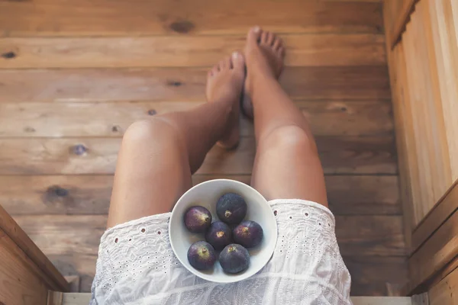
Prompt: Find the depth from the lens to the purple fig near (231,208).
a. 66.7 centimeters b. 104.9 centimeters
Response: b

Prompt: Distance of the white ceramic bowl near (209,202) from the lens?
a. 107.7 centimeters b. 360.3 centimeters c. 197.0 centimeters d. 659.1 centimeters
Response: a

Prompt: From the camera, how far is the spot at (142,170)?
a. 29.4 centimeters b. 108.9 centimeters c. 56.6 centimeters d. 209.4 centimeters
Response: b

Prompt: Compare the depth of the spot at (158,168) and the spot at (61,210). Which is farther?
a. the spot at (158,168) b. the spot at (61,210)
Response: b

